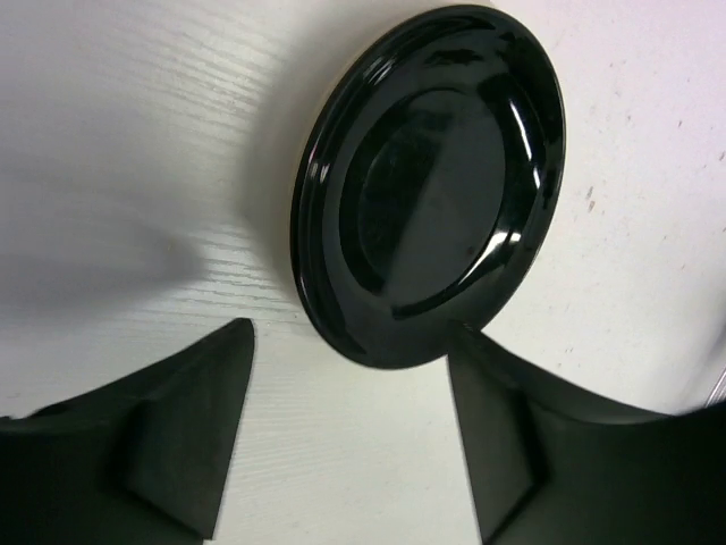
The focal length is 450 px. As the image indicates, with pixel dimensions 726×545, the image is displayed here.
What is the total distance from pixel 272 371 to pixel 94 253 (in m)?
0.089

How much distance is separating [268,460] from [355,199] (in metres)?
0.138

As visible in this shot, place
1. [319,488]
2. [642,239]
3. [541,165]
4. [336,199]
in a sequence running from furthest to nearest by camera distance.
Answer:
[642,239] > [319,488] > [541,165] > [336,199]

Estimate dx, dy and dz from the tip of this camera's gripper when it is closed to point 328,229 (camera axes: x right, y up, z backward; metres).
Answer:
(-0.008, 0.035, -0.017)

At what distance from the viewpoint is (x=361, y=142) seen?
0.161 meters

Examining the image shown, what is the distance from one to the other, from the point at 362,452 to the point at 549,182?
181 mm

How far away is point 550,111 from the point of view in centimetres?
20.2

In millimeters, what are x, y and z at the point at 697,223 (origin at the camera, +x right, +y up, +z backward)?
(296, 49, -391)

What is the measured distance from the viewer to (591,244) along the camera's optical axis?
30.5 cm

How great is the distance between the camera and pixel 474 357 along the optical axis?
0.357ft

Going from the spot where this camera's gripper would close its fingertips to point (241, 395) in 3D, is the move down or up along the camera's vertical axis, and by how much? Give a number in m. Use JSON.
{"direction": "down", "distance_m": 0.019}

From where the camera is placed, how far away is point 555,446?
64mm

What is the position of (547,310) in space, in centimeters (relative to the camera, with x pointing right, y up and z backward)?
(12.7, -2.2, -30.8)

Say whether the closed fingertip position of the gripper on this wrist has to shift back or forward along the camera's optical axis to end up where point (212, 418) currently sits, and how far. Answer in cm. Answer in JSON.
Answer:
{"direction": "back", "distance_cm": 4.1}

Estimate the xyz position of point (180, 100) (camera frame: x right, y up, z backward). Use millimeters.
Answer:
(-57, 55, -136)

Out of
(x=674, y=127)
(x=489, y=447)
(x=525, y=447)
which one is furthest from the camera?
(x=674, y=127)

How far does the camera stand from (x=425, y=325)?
0.217 meters

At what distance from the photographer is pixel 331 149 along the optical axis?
150 millimetres

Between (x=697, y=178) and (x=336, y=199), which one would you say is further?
(x=697, y=178)

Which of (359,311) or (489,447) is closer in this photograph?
(489,447)

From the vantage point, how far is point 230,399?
12.3 cm

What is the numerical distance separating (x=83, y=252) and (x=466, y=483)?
320mm

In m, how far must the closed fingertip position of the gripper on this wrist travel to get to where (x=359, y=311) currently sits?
0.041

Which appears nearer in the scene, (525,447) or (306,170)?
(525,447)

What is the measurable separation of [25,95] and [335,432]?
194 millimetres

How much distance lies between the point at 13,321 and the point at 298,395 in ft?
0.385

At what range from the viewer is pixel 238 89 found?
0.470 feet
